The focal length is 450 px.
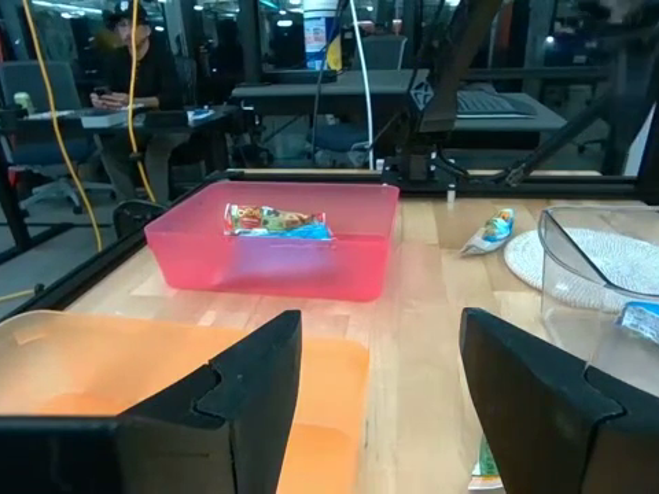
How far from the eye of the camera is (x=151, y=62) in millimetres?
2278

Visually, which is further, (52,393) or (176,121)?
(176,121)

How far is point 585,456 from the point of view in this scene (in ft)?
0.192

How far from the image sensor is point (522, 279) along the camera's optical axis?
0.468m

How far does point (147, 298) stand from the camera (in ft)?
1.535

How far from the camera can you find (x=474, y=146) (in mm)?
1021

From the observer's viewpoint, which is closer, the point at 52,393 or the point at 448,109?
the point at 52,393

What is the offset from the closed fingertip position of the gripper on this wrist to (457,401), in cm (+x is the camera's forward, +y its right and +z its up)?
(20.4, 7.9, -9.0)

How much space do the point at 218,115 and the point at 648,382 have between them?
212.2 centimetres

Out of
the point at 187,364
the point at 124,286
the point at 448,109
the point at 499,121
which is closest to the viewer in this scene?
the point at 187,364

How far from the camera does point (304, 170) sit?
0.873m

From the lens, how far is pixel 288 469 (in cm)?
26.7

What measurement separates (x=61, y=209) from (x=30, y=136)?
1.471 metres

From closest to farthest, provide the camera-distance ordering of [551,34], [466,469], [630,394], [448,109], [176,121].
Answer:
[630,394]
[466,469]
[448,109]
[176,121]
[551,34]

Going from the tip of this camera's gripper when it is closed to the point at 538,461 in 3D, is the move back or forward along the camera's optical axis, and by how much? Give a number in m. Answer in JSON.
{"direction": "back", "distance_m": 0.039}

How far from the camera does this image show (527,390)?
0.073 metres

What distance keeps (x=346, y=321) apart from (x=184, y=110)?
207.8cm

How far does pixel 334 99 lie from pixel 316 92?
45 mm

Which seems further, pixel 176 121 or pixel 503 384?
pixel 176 121

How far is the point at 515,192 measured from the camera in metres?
0.724

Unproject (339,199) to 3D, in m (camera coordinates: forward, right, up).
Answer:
(0.596, 0.014, 0.063)

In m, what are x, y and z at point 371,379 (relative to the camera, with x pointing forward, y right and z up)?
(0.337, 0.032, -0.101)

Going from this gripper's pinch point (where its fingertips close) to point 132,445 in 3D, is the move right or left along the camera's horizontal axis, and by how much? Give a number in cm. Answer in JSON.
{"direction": "left", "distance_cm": 2.9}

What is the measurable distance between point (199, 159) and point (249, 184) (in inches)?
77.75

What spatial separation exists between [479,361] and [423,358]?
10.91 inches

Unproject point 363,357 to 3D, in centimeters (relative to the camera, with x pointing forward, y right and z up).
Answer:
(26.8, 2.0, -6.7)

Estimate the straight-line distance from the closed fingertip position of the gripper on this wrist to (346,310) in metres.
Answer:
0.327
